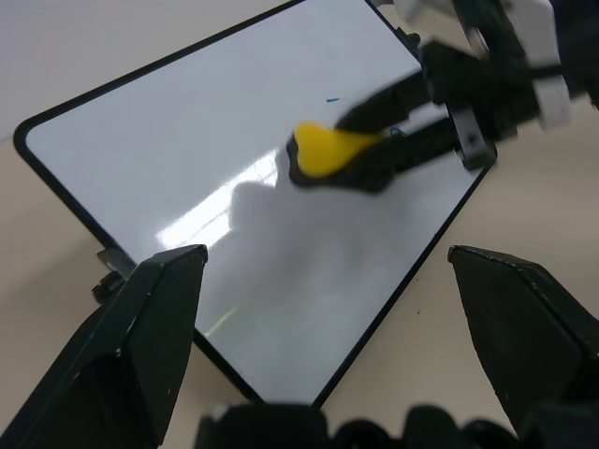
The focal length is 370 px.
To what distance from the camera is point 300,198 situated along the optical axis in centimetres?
21.3

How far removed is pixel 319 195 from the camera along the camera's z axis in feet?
0.72

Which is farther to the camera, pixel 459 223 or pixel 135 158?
pixel 459 223

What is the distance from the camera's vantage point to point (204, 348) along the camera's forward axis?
6.73 inches

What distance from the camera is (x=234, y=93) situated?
0.708ft

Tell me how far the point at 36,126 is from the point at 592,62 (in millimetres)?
235

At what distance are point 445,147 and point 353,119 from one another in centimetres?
5.6

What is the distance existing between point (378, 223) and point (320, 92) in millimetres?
95

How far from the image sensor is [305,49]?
25.2 centimetres

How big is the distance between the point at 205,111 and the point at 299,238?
8.7cm

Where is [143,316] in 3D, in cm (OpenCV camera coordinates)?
(-2.7, 1.6, 6.4)

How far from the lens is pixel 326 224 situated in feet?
0.71

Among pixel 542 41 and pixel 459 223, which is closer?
pixel 542 41

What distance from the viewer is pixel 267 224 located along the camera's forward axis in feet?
0.66

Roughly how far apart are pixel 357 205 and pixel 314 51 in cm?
11.4

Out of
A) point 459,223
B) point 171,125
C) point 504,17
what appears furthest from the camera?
point 459,223

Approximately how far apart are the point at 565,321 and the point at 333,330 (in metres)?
0.14

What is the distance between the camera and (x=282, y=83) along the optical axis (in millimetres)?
233

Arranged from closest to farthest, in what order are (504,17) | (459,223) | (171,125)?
1. (504,17)
2. (171,125)
3. (459,223)

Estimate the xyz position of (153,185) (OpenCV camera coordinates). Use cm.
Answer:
(-7.0, -1.9, 17.7)

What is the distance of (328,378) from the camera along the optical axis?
0.619 ft

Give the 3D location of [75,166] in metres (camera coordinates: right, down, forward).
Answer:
(-0.099, -0.026, 0.162)
